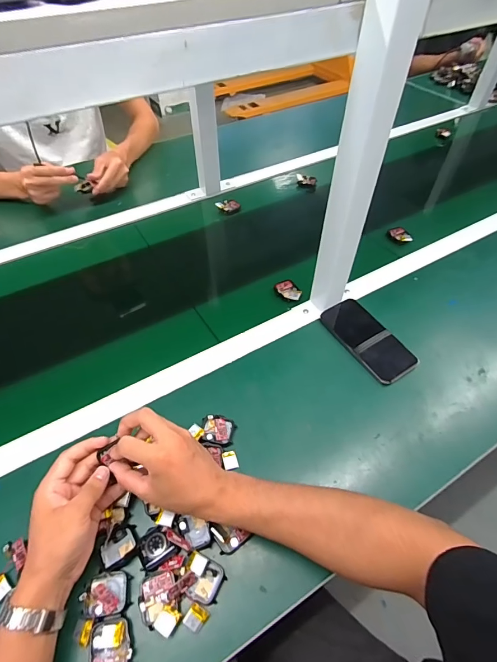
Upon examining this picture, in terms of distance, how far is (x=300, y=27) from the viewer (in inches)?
12.27

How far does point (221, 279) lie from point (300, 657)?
815mm

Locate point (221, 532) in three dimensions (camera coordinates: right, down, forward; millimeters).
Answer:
(-30, 226, 403)

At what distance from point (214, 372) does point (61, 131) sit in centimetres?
81.0

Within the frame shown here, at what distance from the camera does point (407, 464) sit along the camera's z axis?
462mm

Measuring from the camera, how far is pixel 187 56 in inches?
11.19

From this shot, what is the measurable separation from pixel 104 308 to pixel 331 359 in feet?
2.615

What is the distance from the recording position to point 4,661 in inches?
11.79

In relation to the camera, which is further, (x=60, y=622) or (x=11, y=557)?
(x=11, y=557)

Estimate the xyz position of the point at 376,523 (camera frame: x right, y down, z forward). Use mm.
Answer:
(126, 189, 352)

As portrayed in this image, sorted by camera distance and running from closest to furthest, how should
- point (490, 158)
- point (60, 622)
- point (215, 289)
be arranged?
point (60, 622), point (215, 289), point (490, 158)

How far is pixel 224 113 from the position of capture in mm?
2288

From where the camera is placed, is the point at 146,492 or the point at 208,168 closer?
the point at 146,492

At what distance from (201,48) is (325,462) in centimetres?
45.5

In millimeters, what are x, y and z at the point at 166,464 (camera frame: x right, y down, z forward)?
(-82, 133, 356)

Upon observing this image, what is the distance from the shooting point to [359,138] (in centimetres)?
39.6

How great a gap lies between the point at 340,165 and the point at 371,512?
0.392 meters

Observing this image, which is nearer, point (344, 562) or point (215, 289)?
point (344, 562)

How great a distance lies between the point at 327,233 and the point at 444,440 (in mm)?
323

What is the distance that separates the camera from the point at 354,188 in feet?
1.426

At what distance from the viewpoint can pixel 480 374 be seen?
0.533 metres

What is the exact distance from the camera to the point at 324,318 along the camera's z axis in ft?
1.963

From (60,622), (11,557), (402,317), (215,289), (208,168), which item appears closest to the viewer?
(60,622)
